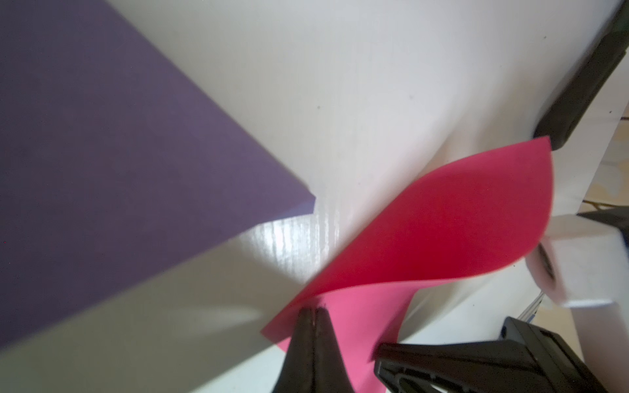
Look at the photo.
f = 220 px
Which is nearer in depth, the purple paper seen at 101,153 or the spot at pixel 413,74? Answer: The purple paper seen at 101,153.
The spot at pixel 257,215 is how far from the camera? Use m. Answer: About 0.072 m.
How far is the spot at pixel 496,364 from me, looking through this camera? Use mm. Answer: About 123 mm.
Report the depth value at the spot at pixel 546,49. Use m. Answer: About 0.133 m.
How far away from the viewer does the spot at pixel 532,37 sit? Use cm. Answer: About 11.9 cm.
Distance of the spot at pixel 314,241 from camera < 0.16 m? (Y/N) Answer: Y.
